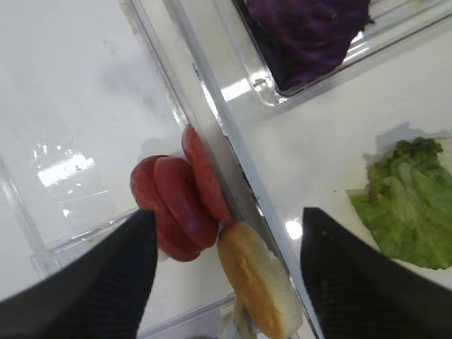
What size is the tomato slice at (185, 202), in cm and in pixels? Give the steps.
Physical size ≈ 7.1 cm
Edges: (164, 157), (206, 247)
Apparent size = sqrt((206 - 164)^2 + (247 - 157)^2) = 99 px
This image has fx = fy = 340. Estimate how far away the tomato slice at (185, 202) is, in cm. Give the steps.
Distance from the camera = focal length * physical size / apparent size = 340 * 7.1 / 99 = 24.4 cm
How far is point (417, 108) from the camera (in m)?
0.273
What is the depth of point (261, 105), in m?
0.283
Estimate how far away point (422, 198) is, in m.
0.243
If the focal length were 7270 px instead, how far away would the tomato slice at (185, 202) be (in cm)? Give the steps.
Distance from the camera = focal length * physical size / apparent size = 7270 * 7.1 / 99 = 521.4 cm
